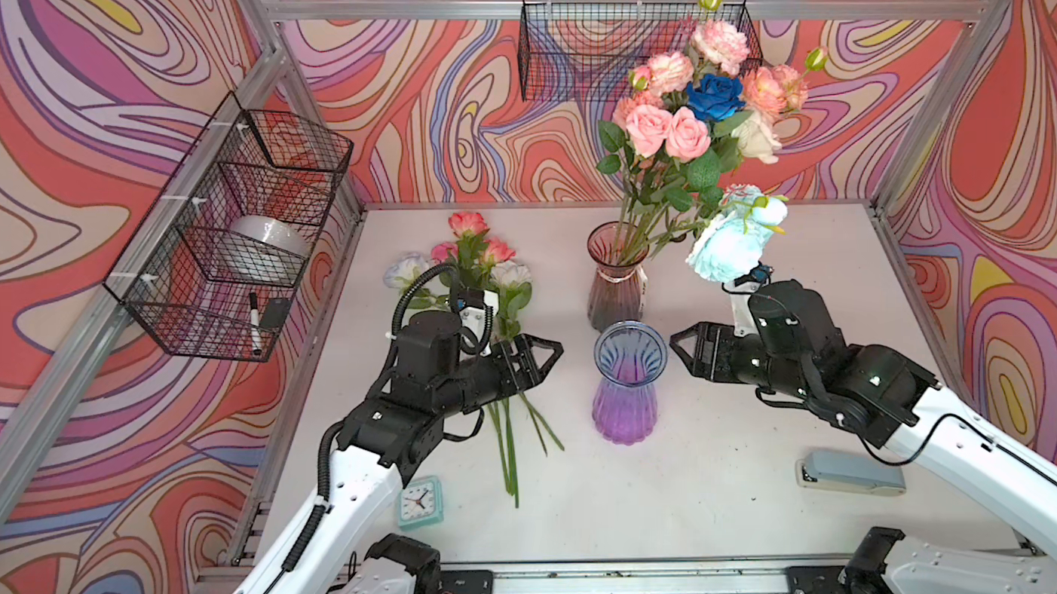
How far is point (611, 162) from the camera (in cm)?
79.5
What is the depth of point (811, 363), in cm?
52.9
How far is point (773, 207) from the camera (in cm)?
51.0
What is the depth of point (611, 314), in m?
0.97
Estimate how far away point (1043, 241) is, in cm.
82.9
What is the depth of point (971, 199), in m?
1.00
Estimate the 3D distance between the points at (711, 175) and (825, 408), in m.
0.27
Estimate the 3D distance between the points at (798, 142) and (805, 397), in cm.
75.9
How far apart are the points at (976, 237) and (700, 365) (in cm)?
66.7
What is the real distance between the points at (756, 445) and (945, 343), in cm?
48.1
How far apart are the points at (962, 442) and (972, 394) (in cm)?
65.9
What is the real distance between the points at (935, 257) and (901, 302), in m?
0.12
